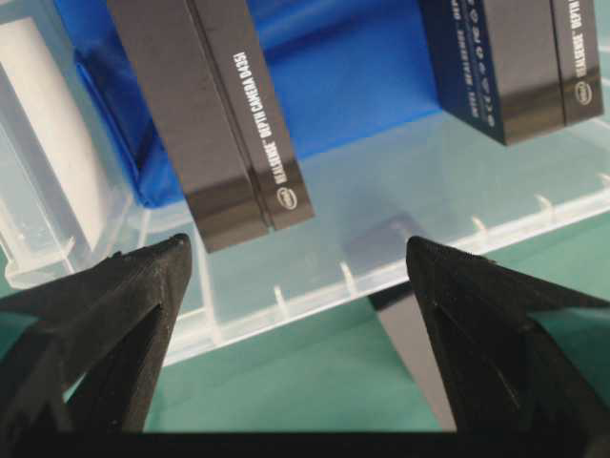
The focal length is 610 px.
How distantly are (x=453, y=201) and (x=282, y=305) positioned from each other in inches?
3.86

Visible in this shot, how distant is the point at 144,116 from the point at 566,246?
32.2 cm

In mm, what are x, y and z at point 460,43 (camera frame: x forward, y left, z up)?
(310, -85, 93)

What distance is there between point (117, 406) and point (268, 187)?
16.7 centimetres

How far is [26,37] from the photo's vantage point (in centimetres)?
26.0

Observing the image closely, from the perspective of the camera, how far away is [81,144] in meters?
0.285

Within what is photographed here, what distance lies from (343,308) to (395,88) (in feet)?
0.545

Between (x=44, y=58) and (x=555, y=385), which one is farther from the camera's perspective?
(x=44, y=58)

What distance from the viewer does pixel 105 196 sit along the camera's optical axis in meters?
0.299

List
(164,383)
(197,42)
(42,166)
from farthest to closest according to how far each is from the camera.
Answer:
(164,383) → (197,42) → (42,166)

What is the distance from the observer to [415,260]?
15.8 centimetres

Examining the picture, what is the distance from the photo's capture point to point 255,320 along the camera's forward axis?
0.825ft

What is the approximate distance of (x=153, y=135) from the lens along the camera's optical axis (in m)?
0.355

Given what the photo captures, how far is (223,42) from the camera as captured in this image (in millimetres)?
255

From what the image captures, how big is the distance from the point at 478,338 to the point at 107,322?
70mm

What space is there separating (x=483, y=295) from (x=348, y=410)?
393 millimetres

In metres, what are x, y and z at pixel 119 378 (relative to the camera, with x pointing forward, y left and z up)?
(0.132, 0.038, -0.033)

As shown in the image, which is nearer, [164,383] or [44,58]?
[44,58]

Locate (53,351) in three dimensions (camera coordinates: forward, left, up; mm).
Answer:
(92, 37, -19)

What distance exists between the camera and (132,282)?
0.123 m

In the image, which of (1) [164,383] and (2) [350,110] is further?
(1) [164,383]

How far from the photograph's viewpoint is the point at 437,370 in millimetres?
373

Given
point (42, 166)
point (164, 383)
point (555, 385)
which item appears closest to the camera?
point (555, 385)
